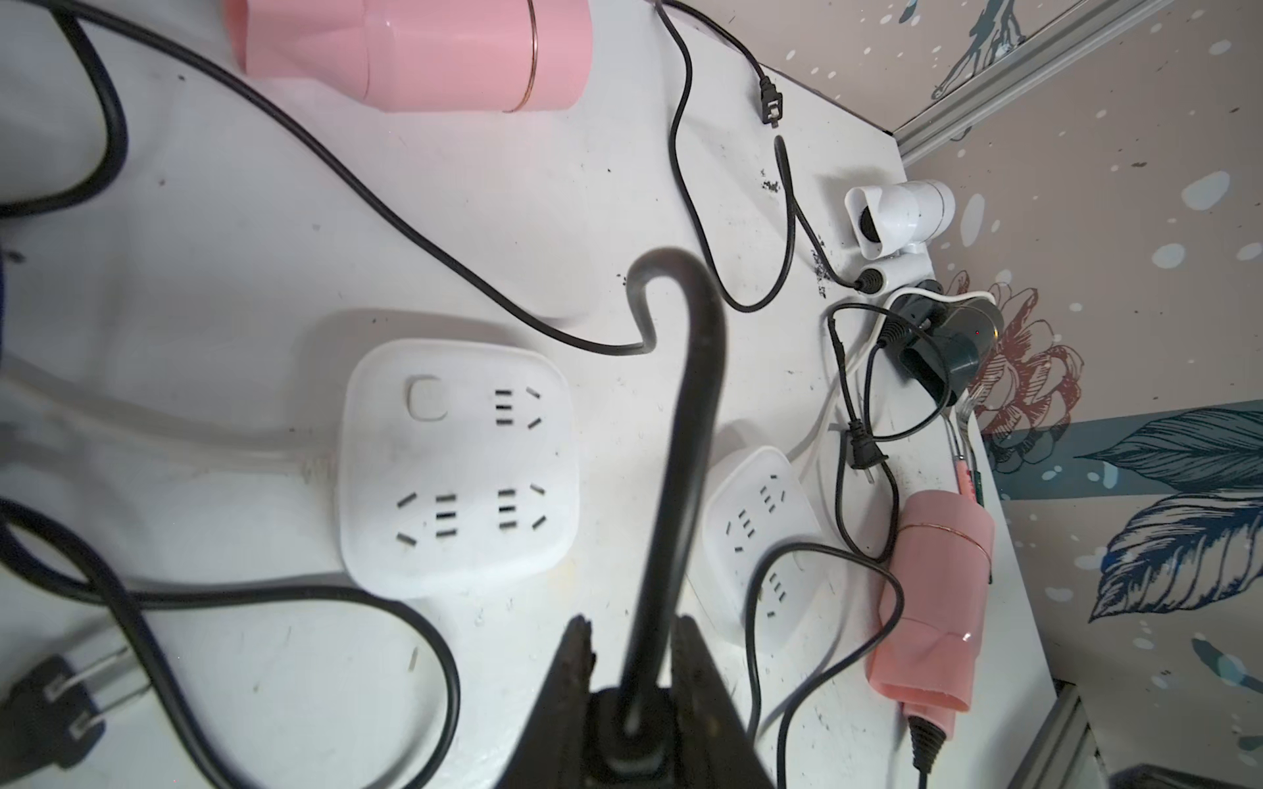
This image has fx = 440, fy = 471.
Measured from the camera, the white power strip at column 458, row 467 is 0.183 m away.
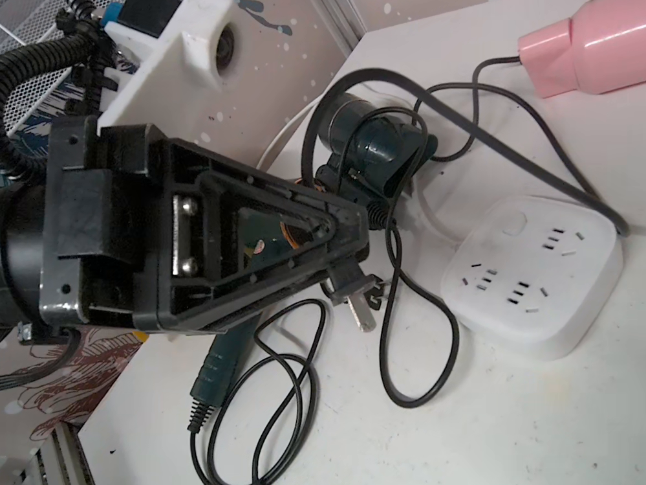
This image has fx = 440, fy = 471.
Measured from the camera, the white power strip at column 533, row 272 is 0.280 m away.
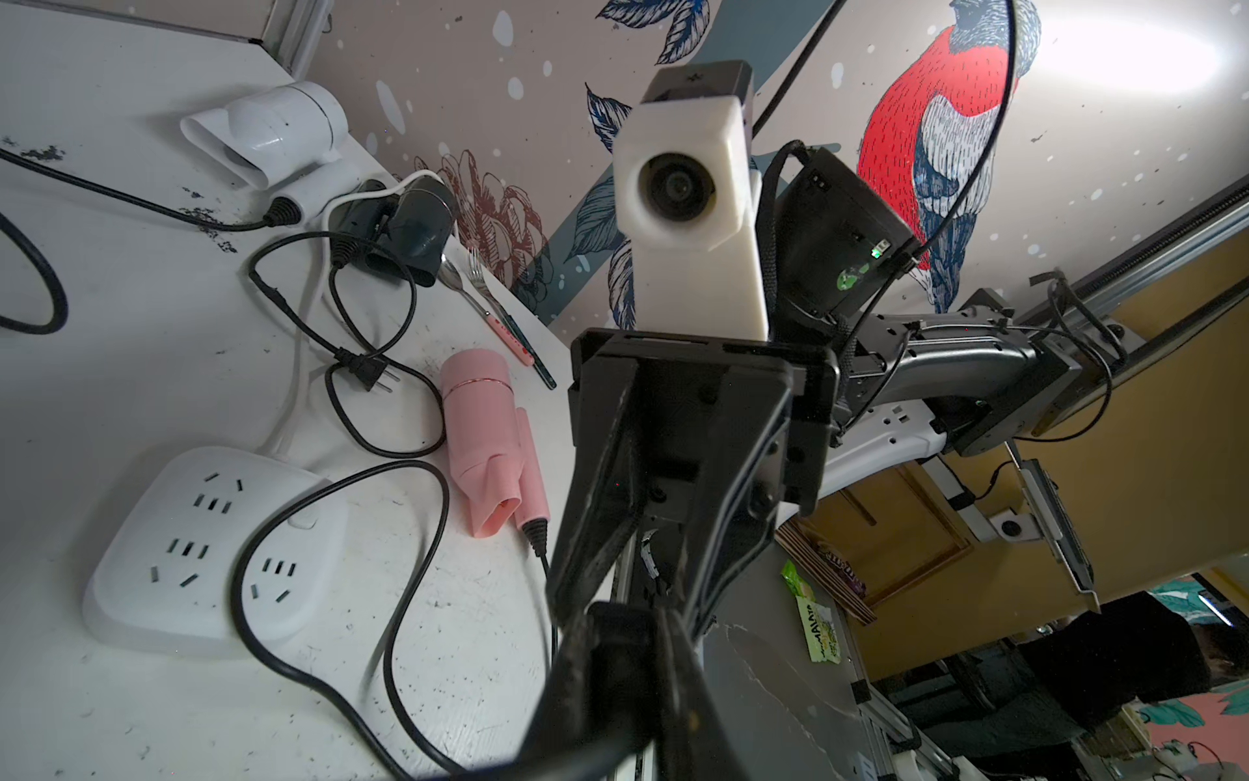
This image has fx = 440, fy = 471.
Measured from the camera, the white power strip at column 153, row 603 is 0.208 m away.
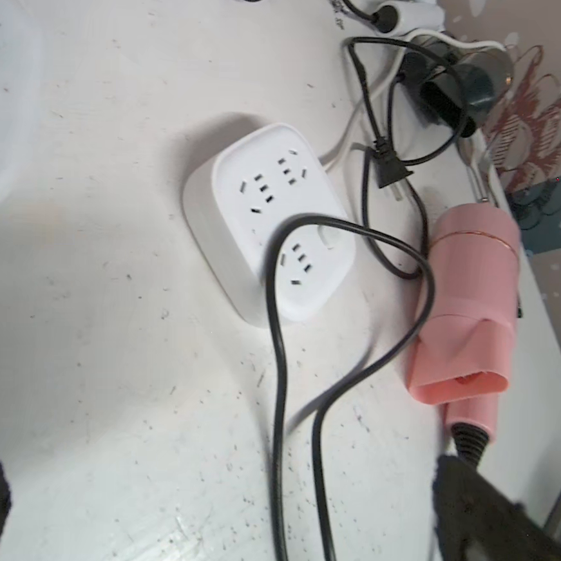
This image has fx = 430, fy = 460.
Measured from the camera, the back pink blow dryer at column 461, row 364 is 0.287 m away.
